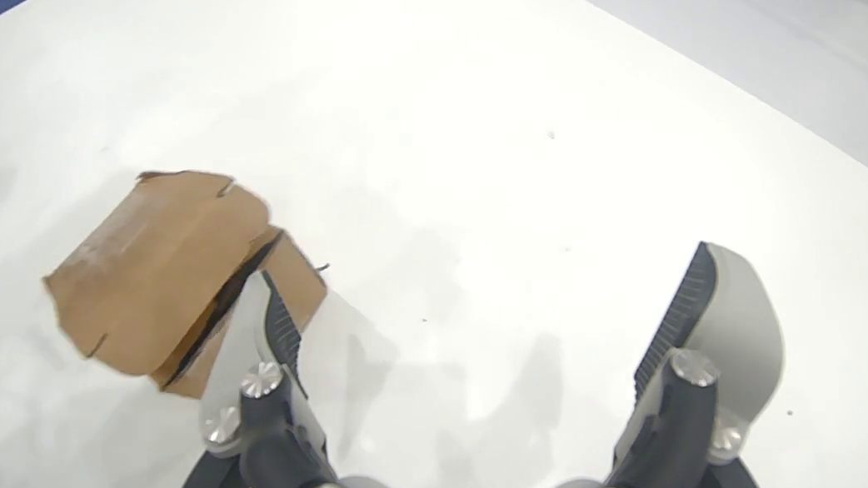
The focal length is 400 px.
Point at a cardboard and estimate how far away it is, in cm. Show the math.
Pixel: (142, 298)
Edge pixels: (85, 355), (267, 217)
Size in the image = √((267 − 85)² + (355 − 217)²) = 228 px
Actual size ≈ 7.7 cm
Depth = focal length × actual size ÷ size in the image = 400 × 7.7 ÷ 228 = 13.5 cm
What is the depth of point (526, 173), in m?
0.314
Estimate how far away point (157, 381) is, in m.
0.148
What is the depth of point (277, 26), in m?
0.374
